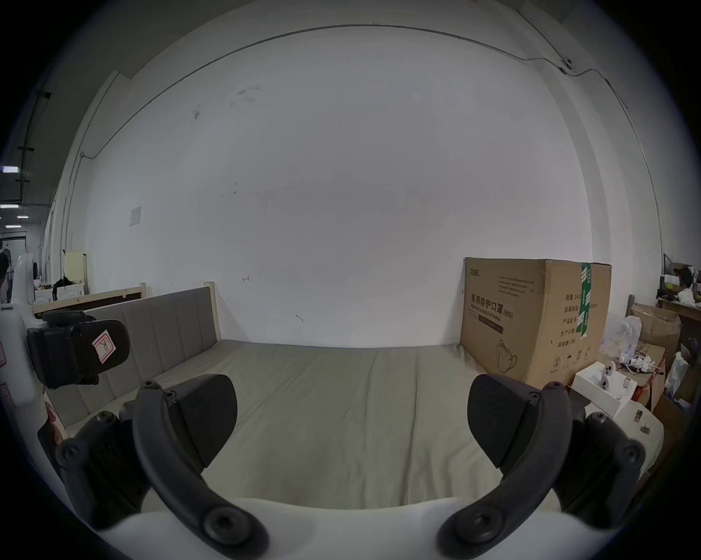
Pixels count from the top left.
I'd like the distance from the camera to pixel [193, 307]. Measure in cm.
94.5
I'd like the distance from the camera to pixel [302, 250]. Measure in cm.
109.8
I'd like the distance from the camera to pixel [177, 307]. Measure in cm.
81.9
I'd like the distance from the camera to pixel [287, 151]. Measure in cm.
104.7
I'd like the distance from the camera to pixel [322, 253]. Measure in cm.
109.2
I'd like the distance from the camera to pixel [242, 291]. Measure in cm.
114.8
